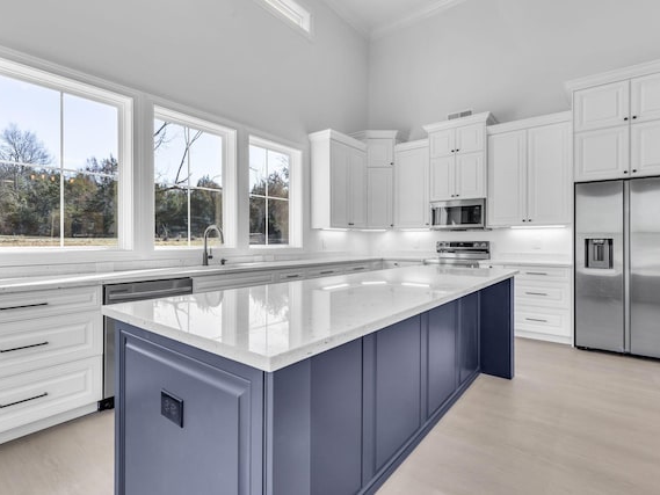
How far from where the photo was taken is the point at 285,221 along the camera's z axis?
4780mm

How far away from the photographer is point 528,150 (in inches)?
165

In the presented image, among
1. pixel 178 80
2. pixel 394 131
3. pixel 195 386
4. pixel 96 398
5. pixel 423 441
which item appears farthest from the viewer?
pixel 394 131

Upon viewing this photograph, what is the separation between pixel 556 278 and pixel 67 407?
440 centimetres

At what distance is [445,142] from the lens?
4767 millimetres

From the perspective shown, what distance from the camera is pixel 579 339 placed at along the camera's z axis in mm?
3643

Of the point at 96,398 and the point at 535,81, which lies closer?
the point at 96,398

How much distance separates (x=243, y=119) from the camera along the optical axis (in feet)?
13.2

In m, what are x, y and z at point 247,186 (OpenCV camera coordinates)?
(-0.91, -0.69, 4.06)

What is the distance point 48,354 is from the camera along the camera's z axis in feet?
7.16

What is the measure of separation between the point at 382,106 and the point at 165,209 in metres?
4.06

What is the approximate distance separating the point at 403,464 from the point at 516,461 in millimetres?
589

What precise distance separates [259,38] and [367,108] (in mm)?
2438

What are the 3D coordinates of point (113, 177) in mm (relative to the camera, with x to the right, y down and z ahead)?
(-1816, -585, 3110)

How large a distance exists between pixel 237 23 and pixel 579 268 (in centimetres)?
446

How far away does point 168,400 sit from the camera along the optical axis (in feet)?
3.70

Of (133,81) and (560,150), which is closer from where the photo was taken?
(133,81)

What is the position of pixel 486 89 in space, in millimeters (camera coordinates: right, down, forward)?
(2198, -2212, 4953)

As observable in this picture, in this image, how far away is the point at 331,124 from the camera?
5.32 m

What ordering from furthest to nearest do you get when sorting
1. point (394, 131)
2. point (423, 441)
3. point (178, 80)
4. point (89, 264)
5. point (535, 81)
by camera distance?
1. point (394, 131)
2. point (535, 81)
3. point (178, 80)
4. point (89, 264)
5. point (423, 441)

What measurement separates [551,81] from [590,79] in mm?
968

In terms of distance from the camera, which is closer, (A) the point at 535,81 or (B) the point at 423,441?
(B) the point at 423,441

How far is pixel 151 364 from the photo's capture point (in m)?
1.20
